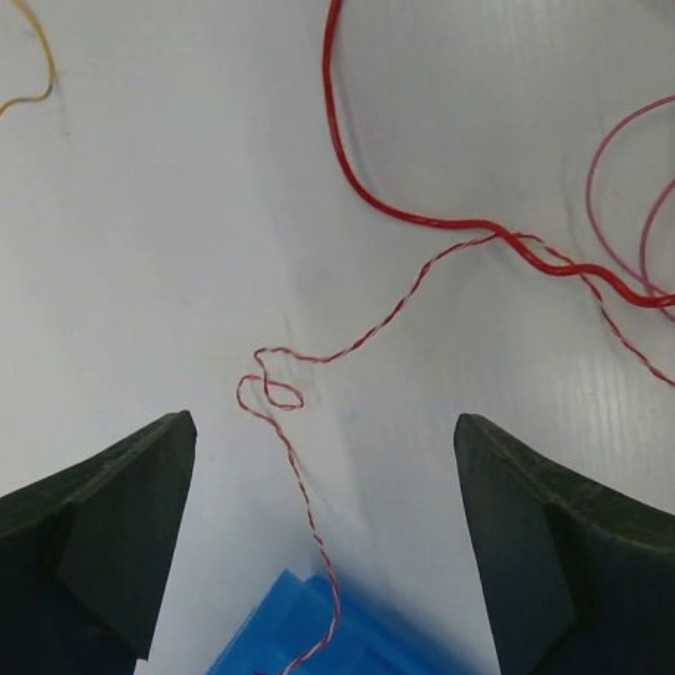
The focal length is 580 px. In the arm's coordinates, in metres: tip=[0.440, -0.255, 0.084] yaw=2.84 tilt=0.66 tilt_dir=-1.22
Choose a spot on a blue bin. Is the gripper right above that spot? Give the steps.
Blue bin: pixel (366, 666)
Where the gripper would land: (405, 347)
Offset right in the image ≈ 0.000 m
Offset up in the image ≈ -0.119 m
Image right, in the arm's axes = (cos(yaw), sin(yaw)) = (cos(2.84), sin(2.84)) = (-0.955, 0.297)
Image up, in the arm's axes = (-sin(yaw), cos(yaw)) = (-0.297, -0.955)
Move = offset right · image right + offset up · image up = 0.000 · (-0.955, 0.297) + (-0.119) · (-0.297, -0.955) = (0.035, 0.114) m
Goal = tip + move = (0.440, -0.255) + (0.035, 0.114) = (0.475, -0.141) m
Length of the move = √(0.035² + 0.114²) = 0.119 m
Lined up (within 0.02 m)? 0.119 ≥ 0.02, so no
